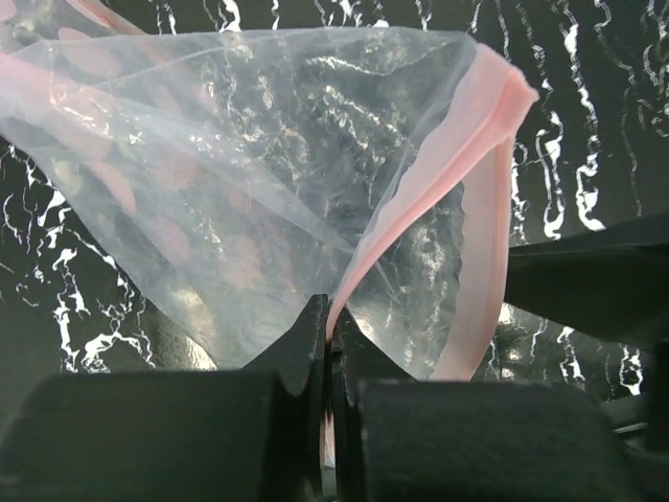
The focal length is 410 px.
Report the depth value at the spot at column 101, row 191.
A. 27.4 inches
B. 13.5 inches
B
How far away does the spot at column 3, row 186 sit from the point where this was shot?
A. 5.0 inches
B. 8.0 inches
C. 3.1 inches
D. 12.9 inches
D
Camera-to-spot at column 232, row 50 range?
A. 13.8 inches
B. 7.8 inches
A
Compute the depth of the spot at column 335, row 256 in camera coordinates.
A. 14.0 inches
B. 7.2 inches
A
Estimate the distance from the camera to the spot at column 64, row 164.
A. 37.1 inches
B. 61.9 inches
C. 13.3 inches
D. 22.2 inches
C
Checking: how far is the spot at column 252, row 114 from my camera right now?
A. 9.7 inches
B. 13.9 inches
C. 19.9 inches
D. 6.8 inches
B
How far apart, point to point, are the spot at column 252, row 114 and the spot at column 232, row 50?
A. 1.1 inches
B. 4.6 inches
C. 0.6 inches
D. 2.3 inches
D
